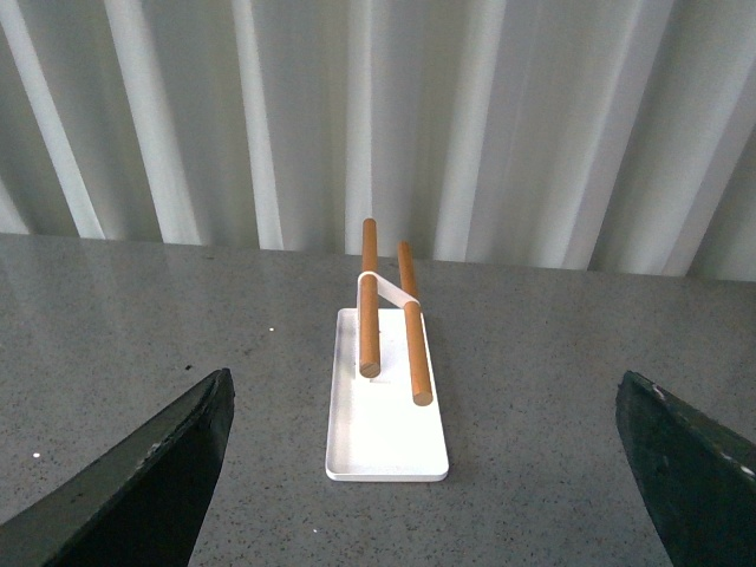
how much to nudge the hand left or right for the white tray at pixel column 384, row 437 left: 0.002 meters
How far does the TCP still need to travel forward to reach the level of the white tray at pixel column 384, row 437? 0.233 meters
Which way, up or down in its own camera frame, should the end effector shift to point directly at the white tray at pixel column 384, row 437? down
